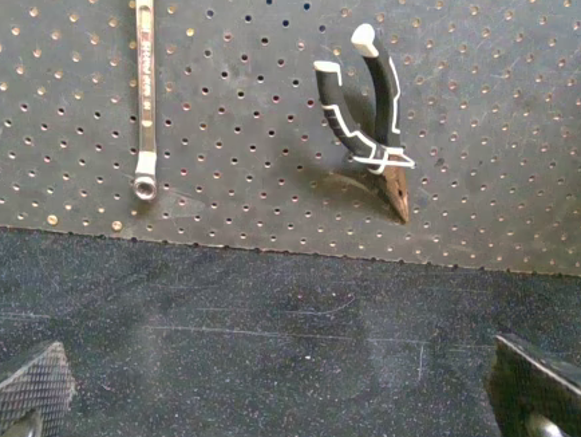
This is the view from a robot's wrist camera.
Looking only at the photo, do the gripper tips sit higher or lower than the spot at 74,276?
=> lower
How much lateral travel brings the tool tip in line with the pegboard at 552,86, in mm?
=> 196 mm right
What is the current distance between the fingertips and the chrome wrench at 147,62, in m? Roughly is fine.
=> 0.26 m
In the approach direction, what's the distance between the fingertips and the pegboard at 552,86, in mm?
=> 273 mm
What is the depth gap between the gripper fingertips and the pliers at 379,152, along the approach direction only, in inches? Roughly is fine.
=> 9 in
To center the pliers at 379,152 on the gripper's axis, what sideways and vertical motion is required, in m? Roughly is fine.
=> 0.06 m right, 0.03 m down
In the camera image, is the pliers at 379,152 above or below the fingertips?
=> above
